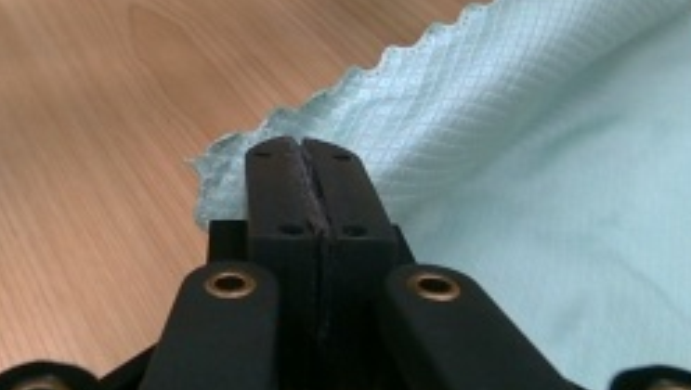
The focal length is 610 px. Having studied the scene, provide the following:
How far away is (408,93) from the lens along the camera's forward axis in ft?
0.568

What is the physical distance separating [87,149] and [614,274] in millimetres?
168

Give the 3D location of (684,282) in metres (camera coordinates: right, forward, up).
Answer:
(0.096, 0.193, -0.025)

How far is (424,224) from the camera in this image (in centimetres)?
19.4

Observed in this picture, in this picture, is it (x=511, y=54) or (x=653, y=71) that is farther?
(x=653, y=71)

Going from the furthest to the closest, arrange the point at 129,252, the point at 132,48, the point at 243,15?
the point at 243,15 > the point at 132,48 > the point at 129,252

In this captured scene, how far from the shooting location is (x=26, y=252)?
16.7cm

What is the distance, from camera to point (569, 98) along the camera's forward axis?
0.236 metres

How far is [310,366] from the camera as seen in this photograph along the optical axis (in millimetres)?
80

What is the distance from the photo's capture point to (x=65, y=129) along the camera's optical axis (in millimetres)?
196

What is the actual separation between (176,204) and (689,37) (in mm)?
221

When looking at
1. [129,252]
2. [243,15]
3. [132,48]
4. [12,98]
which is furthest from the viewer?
[243,15]

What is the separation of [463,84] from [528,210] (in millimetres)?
49

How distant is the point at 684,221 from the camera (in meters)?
0.209

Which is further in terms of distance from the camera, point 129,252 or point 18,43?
point 18,43

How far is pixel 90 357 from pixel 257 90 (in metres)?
0.111

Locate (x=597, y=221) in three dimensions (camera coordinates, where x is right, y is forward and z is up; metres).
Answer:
(0.077, 0.204, -0.008)

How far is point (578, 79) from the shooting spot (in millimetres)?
240

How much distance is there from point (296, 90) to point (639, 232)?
0.120m

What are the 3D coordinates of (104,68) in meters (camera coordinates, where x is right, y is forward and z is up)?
(-0.091, 0.216, 0.048)

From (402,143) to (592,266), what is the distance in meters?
0.071

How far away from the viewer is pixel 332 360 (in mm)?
80

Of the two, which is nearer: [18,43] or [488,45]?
[488,45]
